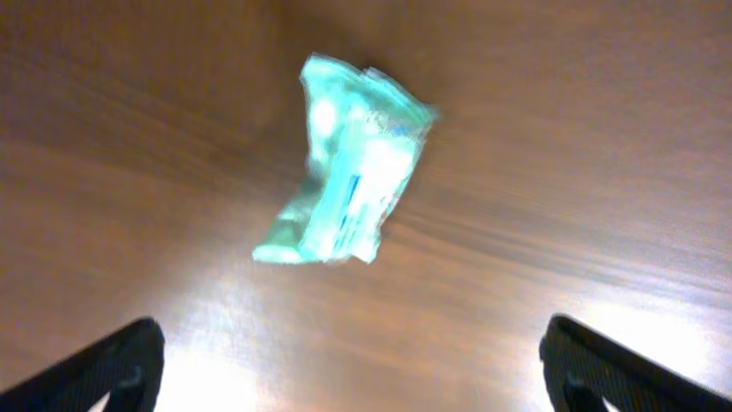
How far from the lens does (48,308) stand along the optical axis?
0.332 m

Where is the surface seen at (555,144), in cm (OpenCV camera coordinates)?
(11.1, -3.7, 21.8)

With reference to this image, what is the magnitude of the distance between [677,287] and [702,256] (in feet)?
0.079

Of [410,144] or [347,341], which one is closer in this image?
[410,144]

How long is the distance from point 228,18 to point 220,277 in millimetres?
184

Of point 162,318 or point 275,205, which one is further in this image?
point 162,318

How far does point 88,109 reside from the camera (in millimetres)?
261

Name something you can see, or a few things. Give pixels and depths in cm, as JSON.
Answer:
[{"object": "teal packet", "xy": [348, 166], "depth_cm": 19.6}]

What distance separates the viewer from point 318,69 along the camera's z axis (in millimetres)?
183

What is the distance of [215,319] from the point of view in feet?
0.995

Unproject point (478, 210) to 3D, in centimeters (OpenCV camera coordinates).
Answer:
(7.2, 0.2, 23.9)

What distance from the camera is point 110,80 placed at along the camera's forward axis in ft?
0.823

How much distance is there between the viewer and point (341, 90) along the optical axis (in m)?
0.183

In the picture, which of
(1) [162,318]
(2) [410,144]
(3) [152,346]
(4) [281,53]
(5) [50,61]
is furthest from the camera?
(1) [162,318]

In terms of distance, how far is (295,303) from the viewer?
0.935ft

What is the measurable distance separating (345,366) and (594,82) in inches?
10.26

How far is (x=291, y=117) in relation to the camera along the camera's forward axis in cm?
23.9

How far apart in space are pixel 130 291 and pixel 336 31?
266 millimetres
